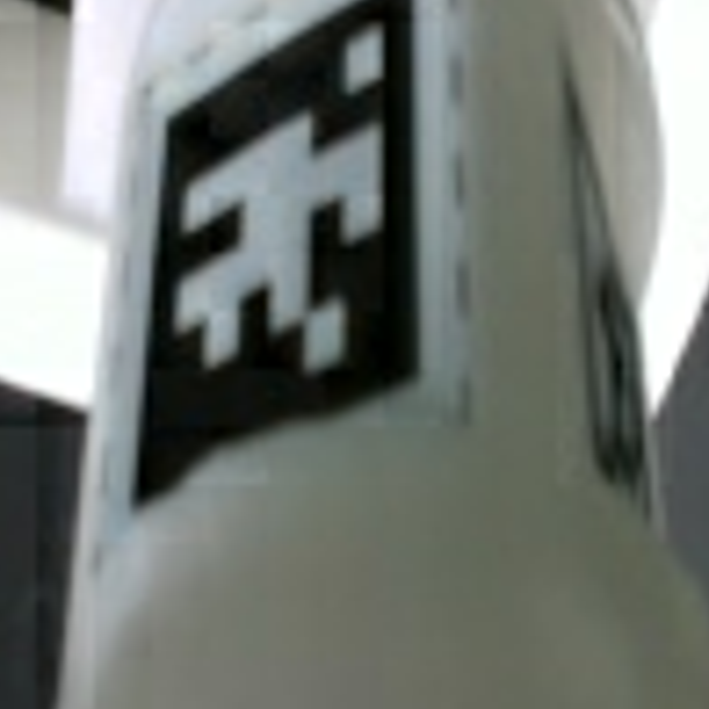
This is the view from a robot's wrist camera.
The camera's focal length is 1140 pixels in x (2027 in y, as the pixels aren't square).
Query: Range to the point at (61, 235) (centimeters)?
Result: 16.8
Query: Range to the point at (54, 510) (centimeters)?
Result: 23.4
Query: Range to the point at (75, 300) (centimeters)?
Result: 17.2
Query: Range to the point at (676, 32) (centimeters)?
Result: 16.3
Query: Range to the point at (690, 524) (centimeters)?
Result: 24.4
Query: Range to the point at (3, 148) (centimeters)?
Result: 16.6
